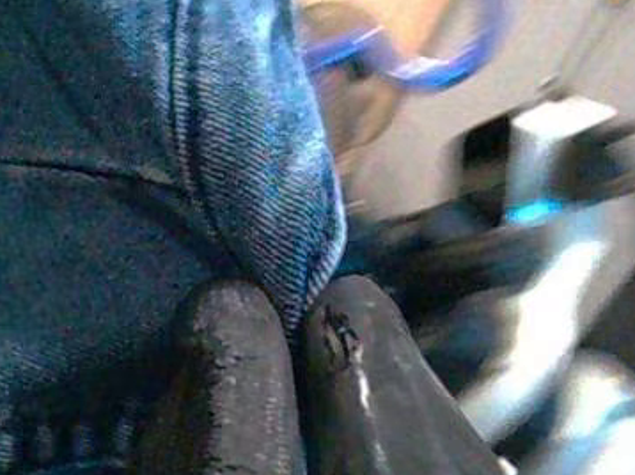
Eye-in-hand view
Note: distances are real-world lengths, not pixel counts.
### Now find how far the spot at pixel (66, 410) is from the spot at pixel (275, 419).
4.6 cm

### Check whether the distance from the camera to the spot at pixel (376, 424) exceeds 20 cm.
no

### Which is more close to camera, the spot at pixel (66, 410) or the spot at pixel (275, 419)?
the spot at pixel (275, 419)

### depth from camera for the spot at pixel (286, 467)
6.3 cm

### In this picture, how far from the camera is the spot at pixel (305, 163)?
9.8 cm

